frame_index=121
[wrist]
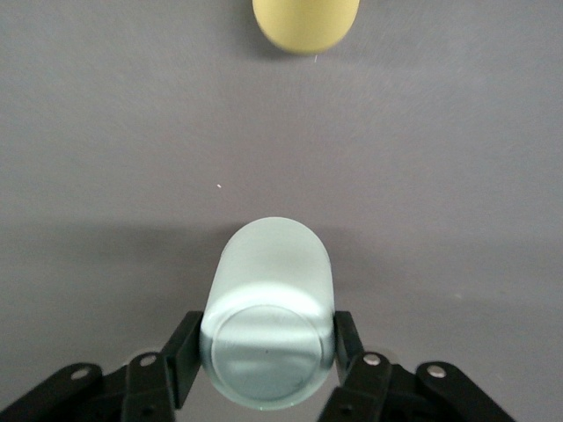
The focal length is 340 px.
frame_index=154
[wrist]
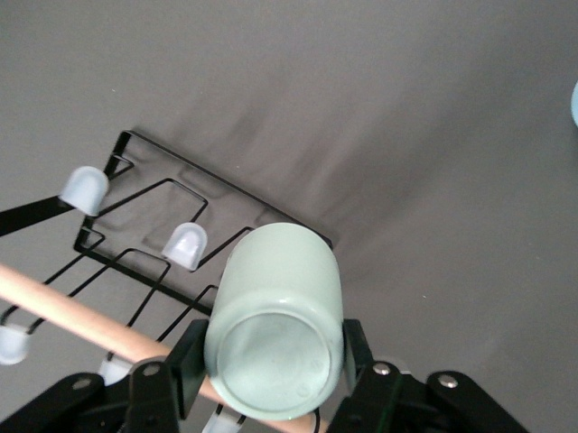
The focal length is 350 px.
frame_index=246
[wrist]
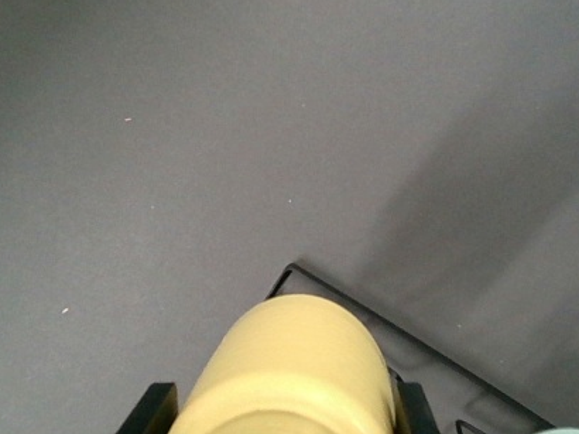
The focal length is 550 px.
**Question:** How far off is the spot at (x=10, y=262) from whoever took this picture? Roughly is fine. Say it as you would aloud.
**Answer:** thirty-six centimetres

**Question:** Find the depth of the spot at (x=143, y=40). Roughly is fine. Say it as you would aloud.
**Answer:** thirty-three centimetres

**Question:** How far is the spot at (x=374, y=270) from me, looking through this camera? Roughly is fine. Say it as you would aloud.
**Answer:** thirty-four centimetres

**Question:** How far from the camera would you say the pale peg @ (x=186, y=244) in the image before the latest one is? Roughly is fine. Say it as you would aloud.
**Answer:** twenty centimetres

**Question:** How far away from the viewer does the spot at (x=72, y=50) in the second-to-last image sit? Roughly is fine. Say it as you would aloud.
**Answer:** thirty-one centimetres

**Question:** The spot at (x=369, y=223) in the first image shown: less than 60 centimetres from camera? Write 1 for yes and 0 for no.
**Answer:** 1

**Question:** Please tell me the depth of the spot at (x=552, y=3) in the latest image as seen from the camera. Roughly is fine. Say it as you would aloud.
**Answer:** thirty-one centimetres

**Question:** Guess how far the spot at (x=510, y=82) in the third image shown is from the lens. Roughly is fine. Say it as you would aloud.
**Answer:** thirty-two centimetres

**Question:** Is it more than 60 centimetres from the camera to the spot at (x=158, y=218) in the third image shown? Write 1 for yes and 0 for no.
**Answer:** 0

